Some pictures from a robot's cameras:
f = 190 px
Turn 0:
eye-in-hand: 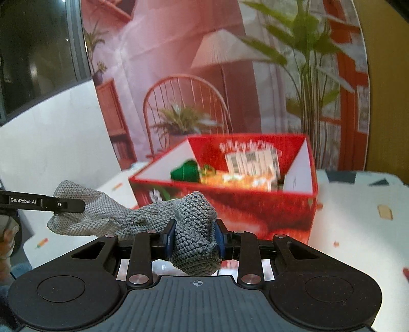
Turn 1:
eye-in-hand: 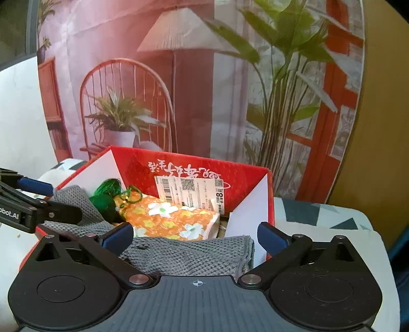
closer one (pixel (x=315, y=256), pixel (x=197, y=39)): pixel (x=315, y=256)
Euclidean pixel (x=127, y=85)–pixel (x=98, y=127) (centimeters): 22.4
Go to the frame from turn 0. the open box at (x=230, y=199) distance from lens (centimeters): 24.5
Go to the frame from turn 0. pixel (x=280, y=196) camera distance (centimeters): 20.7
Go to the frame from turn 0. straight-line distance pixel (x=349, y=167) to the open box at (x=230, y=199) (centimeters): 54.3
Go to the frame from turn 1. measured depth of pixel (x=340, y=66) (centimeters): 29.7
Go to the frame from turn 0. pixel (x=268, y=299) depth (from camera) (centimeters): 4.6
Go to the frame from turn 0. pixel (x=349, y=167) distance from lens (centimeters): 49.1
